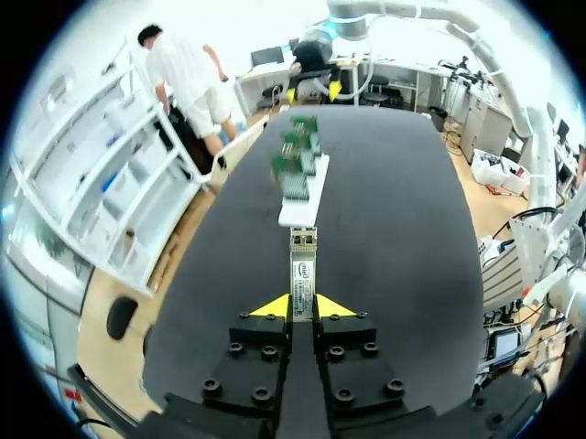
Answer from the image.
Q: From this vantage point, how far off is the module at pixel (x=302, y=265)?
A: 10.8 cm.
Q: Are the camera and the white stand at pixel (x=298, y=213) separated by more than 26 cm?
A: Yes.
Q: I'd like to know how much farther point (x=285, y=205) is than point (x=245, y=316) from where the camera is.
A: 33.2 cm.
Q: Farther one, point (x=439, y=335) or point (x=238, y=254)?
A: Point (x=238, y=254).
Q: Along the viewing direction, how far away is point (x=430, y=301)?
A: 26.4 cm.
